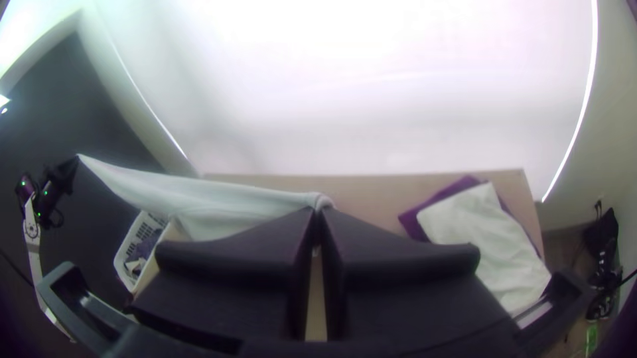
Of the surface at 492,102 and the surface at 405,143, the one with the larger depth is the surface at 405,143.
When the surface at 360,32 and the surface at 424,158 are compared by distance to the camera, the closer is the surface at 360,32.
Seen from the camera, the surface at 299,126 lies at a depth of 769 millimeters.
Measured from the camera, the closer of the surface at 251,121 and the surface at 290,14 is the surface at 290,14.
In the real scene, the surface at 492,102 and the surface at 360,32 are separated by 400 millimeters, point to point.
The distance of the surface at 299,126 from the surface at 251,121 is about 199 millimeters.
